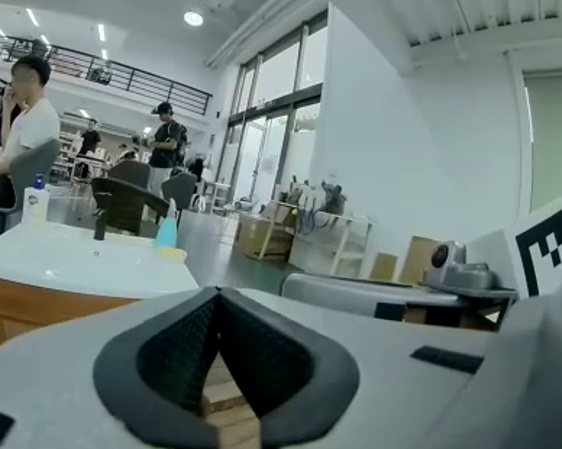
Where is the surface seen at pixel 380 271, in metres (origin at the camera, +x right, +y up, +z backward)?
(1.010, -0.488, -2.295)

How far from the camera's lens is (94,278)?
16.58 inches

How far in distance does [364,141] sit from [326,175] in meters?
0.64

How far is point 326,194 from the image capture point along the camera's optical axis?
2115mm

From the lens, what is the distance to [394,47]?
170.5 centimetres

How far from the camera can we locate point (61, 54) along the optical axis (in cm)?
262.3

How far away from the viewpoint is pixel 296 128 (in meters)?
3.78

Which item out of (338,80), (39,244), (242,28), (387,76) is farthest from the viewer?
(242,28)

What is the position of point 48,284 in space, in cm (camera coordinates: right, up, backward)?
(-49.7, -16.9, -31.9)

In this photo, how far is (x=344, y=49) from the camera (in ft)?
8.62

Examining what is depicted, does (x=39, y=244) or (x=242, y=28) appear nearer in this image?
(x=39, y=244)

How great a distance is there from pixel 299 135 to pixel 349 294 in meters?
3.95

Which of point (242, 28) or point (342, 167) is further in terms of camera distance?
point (242, 28)

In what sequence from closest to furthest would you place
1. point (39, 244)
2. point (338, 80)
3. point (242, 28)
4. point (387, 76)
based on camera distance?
1. point (39, 244)
2. point (387, 76)
3. point (338, 80)
4. point (242, 28)

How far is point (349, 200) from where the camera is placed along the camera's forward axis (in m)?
2.63

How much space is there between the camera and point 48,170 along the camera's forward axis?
2.323ft

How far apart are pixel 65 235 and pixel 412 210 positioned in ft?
8.43

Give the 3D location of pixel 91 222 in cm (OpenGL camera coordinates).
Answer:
(-213.2, -6.8, -193.0)

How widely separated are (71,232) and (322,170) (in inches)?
110.61

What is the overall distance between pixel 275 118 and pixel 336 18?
215.5 cm

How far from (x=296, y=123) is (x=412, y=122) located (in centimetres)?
217.4

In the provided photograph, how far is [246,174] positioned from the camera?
4.70 meters

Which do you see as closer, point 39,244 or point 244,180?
point 39,244
